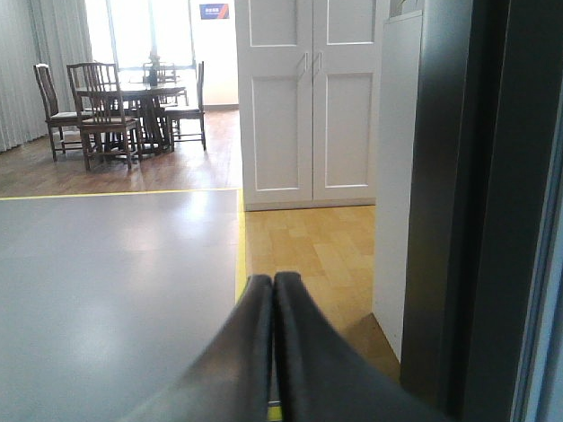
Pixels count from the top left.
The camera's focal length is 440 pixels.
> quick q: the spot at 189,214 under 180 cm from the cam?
No.
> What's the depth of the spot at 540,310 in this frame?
29.4 cm.
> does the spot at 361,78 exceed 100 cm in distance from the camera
Yes.
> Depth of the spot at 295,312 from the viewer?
9.3 cm.
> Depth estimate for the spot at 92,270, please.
208.8 cm.
